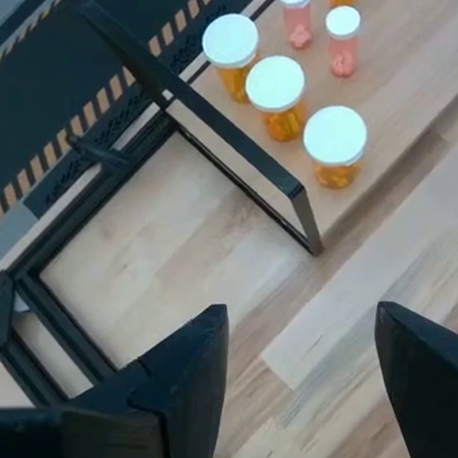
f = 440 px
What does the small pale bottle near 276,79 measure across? 0.040 m.
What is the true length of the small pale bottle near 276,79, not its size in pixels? 0.070 m.
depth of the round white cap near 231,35 0.347 m.
